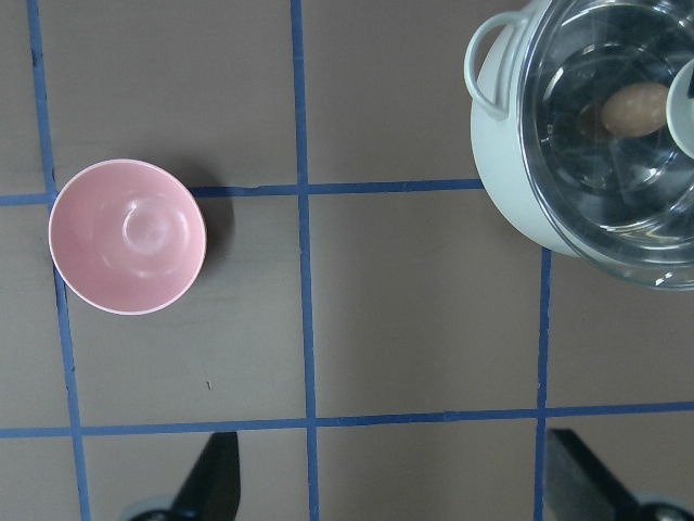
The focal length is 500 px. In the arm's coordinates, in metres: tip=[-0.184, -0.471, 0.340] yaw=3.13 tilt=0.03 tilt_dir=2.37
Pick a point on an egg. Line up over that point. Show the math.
Egg: pixel (632, 113)
Spot straight below the gripper: (355, 277)
Gap right in the image ≈ 0.228 m
Gap up in the image ≈ 0.145 m
Image right, in the arm's axes = (cos(yaw), sin(yaw)) = (cos(3.13), sin(3.13)) = (-1.000, 0.012)
Image up, in the arm's axes = (-sin(yaw), cos(yaw)) = (-0.012, -1.000)
Move = gap right · image right + gap up · image up = 0.228 · (-1.000, 0.012) + 0.145 · (-0.012, -1.000) = (-0.230, -0.142) m
Goal = tip + move = (-0.184, -0.471) + (-0.230, -0.142) = (-0.414, -0.613) m
Length of the move = √((-0.230)² + (-0.142)²) = 0.270 m
Lined up already (within 0.02 m)? 0.270 ≥ 0.02, so no
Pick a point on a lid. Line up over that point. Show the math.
Lid: pixel (611, 173)
Spot straight below the gripper: (355, 277)
Gap right in the image ≈ 0.230 m
Gap up in the image ≈ 0.098 m
Image right, in the arm's axes = (cos(yaw), sin(yaw)) = (cos(3.13), sin(3.13)) = (-1.000, 0.012)
Image up, in the arm's axes = (-sin(yaw), cos(yaw)) = (-0.012, -1.000)
Move = gap right · image right + gap up · image up = 0.230 · (-1.000, 0.012) + 0.098 · (-0.012, -1.000) = (-0.231, -0.095) m
Goal = tip + move = (-0.184, -0.471) + (-0.231, -0.095) = (-0.415, -0.566) m
Length of the move = √((-0.231)² + (-0.095)²) = 0.250 m
Lined up already (within 0.02 m)? 0.250 ≥ 0.02, so no
